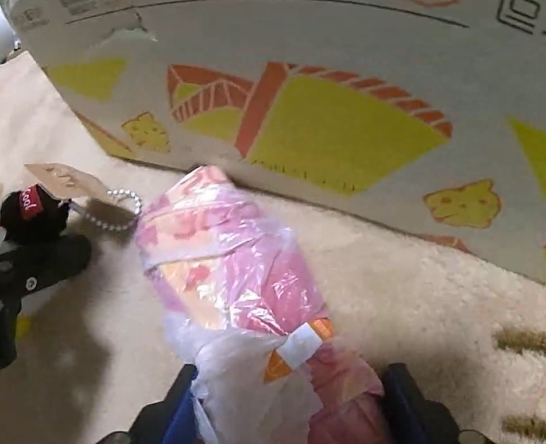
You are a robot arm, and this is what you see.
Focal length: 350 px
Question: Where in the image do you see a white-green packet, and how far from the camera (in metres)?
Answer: no white-green packet in view

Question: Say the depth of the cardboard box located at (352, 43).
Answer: roughly 0.069 meters

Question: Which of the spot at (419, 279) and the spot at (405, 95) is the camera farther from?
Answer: the spot at (419, 279)

